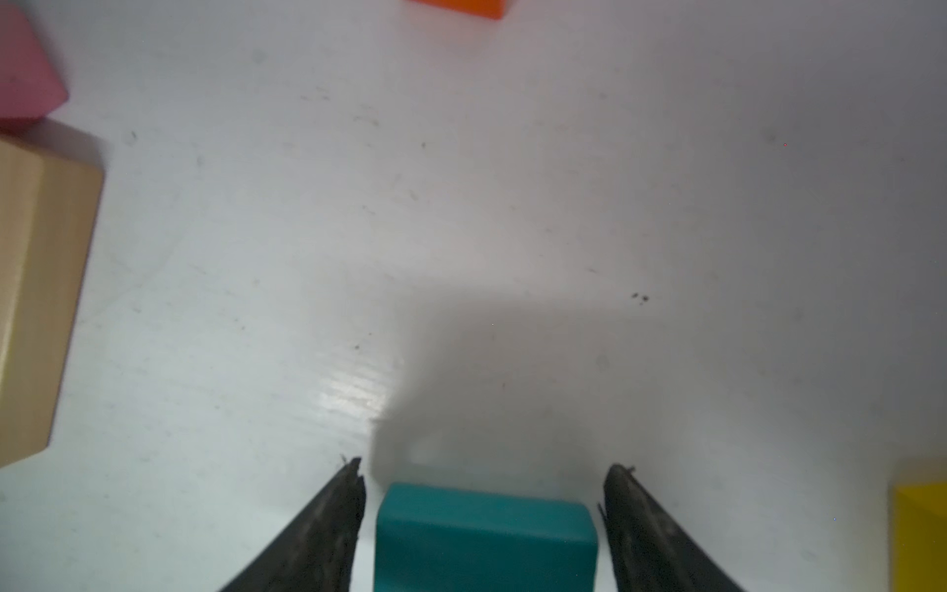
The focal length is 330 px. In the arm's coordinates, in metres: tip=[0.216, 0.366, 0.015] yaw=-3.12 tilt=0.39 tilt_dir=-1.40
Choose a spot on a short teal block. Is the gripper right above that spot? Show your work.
Short teal block: pixel (487, 538)
Where the gripper would land: (491, 486)
Gap right in the image ≈ -0.001 m
Gap up in the image ≈ -0.005 m
Image right, in the arm's axes = (cos(yaw), sin(yaw)) = (cos(-3.12), sin(-3.12)) = (-1.000, -0.022)
Image up, in the arm's axes = (-sin(yaw), cos(yaw)) = (0.022, -1.000)
Move = gap right × image right + gap up × image up = -0.001 × (-1.000, -0.022) + (-0.005) × (0.022, -1.000) = (0.001, 0.005) m
New position = tip + move = (0.216, 0.366) + (0.001, 0.005) = (0.217, 0.371) m
Length of the move = √(0.001² + 0.005²) = 0.005 m
Lined up (within 0.02 m)? 0.005 < 0.02, so yes
